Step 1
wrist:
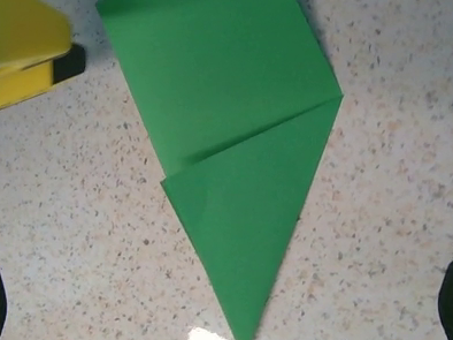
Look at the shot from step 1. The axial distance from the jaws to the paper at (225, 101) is 14 centimeters.
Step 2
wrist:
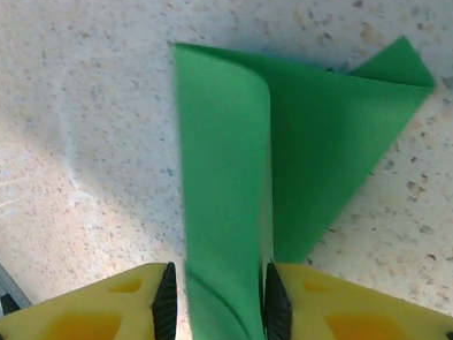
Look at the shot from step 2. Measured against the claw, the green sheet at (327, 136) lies right.
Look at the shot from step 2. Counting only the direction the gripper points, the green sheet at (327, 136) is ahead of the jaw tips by 5 centimeters.
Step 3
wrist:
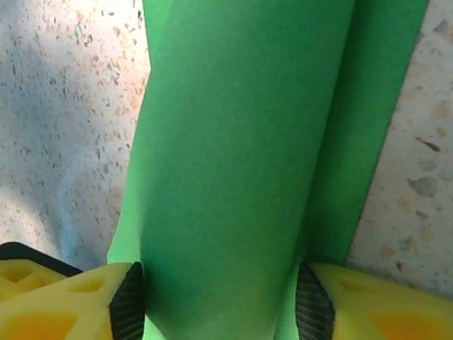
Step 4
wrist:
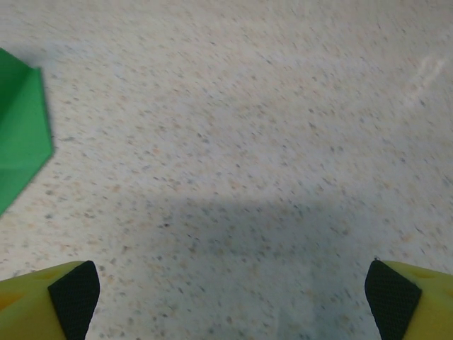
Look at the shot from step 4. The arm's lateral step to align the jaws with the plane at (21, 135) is 15 centimeters to the left.
